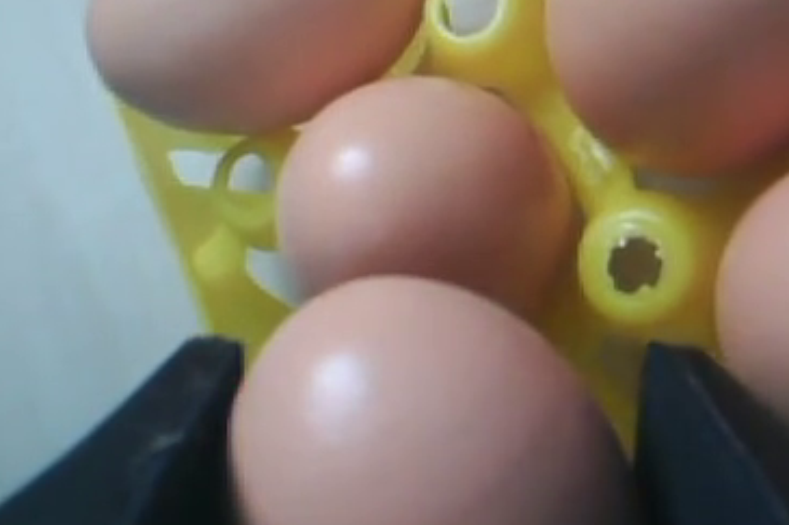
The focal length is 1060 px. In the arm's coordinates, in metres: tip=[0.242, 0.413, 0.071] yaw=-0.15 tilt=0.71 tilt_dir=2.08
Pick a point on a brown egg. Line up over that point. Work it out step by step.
Brown egg: at (433, 500)
Going straight down, the gripper lands at: (448, 415)
Gap right in the picture ~ 0.012 m
Gap up in the picture ~ -0.005 m
Picture right, in the arm's axes = (cos(yaw), sin(yaw)) = (cos(-0.15), sin(-0.15)) = (0.989, -0.149)
Picture up, in the arm's axes = (-sin(yaw), cos(yaw)) = (0.149, 0.989)
Move = gap right * picture right + gap up * picture up = 0.012 * (0.989, -0.149) + (-0.005) * (0.149, 0.989) = (0.011, -0.007) m
Target = tip + move = (0.242, 0.413) + (0.011, -0.007) = (0.253, 0.406) m
Distance to move = sqrt(0.011**2 + (-0.007)**2) = 0.013 m
Lined up already (within 0.02 m)? 0.013 < 0.02, so yes
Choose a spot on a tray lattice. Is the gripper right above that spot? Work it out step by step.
Tray lattice: at (640, 262)
Going straight down, the gripper lands at: (448, 415)
Gap right in the picture ~ 0.012 m
Gap up in the picture ~ 0.019 m
Picture right, in the arm's axes = (cos(yaw), sin(yaw)) = (cos(-0.15), sin(-0.15)) = (0.989, -0.149)
Picture up, in the arm's axes = (-sin(yaw), cos(yaw)) = (0.149, 0.989)
Move = gap right * picture right + gap up * picture up = 0.012 * (0.989, -0.149) + 0.019 * (0.149, 0.989) = (0.015, 0.017) m
Target = tip + move = (0.242, 0.413) + (0.015, 0.017) = (0.257, 0.430) m
Distance to move = sqrt(0.015**2 + 0.017**2) = 0.023 m
Lined up (within 0.02 m)? 0.023 >= 0.02, so no
